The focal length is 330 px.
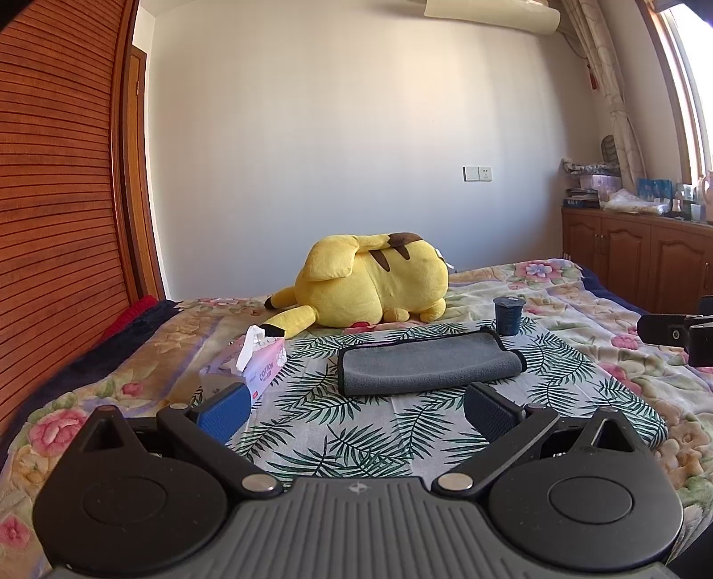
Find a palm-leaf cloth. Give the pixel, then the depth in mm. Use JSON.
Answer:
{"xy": [357, 437], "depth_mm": 384}

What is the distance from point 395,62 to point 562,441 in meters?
2.00

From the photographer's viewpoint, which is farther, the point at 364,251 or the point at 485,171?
the point at 485,171

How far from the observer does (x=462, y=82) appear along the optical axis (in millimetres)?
1515

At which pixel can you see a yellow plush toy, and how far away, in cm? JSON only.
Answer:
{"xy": [370, 281], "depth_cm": 79.6}

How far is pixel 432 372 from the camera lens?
486 millimetres

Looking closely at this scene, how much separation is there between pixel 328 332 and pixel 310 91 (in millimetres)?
1468

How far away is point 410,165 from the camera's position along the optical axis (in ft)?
5.49

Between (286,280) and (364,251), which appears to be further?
(286,280)

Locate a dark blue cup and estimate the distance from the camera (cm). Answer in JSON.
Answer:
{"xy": [507, 316], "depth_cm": 61.3}

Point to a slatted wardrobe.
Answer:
(58, 201)

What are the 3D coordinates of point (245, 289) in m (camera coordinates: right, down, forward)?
(-0.669, -0.114, 1.864)

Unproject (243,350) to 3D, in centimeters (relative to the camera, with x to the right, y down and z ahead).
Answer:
(-17.5, 6.3, 47.3)

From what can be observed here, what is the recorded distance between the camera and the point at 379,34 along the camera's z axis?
55.58 inches

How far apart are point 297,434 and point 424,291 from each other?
51.5cm

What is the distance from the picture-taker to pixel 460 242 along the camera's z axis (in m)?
1.81

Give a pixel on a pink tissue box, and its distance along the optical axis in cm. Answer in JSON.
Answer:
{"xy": [254, 368], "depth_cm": 47.6}

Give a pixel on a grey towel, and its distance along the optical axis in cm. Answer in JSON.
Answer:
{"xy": [426, 364], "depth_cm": 53.1}

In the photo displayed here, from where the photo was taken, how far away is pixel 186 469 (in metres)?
0.06

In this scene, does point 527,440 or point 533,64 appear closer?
point 527,440

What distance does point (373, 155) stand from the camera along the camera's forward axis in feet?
5.42

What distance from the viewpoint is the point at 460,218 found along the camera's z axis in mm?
1766

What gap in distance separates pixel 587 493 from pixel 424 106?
1934 millimetres
